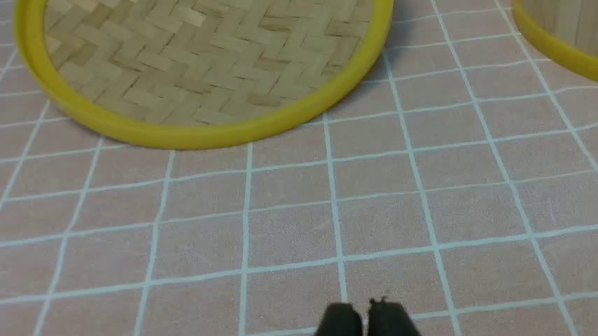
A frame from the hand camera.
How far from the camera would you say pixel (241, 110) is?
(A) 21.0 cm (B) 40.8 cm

B

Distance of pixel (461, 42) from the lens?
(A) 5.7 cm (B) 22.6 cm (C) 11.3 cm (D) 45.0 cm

D

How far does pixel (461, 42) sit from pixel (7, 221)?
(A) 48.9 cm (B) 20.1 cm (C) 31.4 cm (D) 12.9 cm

C

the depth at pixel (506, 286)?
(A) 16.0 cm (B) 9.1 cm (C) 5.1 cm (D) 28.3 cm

D

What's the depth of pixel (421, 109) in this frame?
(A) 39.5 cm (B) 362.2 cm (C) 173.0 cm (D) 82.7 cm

A

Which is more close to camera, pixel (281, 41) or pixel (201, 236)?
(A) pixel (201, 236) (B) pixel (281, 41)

A

